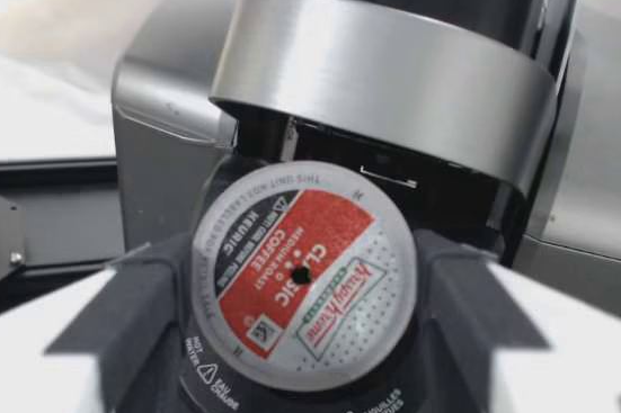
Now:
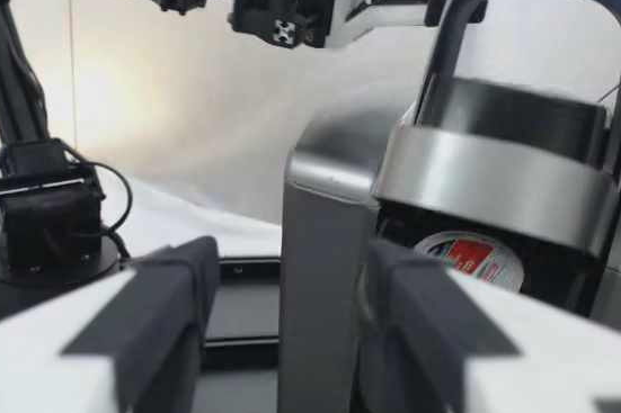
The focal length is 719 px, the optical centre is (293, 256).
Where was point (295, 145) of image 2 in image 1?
[124, 54]
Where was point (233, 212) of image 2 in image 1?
hidden
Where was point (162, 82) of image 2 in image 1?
out of view
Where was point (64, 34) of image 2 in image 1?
out of view
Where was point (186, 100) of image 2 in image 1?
out of view
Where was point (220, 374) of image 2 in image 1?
hidden
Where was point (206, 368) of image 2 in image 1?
hidden
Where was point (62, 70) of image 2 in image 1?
out of view
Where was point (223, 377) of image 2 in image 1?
hidden
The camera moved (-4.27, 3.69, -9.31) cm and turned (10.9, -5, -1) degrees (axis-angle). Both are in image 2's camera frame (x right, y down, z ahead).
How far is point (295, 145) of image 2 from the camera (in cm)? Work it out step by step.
In image 1: (124, 54)
Lens distortion: small
Without the rotation = (124, 54) rotated by (-10.9, 5, 1) degrees = (196, 196)
Disparity in x = 196 − 295 = -99 px
Pixels from centre = 196 − 293 = -97 px
Depth = (focal length × move right − pixels from centre × move ahead) ÷ disparity = (719 × (-4.27) − (-97) × (-9.31)) ÷ (-99) = (-3070.13 − 903.07) ÷ (-99) = -3973.2 ÷ (-99) = 40.1 cm
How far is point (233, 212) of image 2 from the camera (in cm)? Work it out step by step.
In image 1: hidden, so can't triangulate
Depth by eye ≈ 102.5 cm
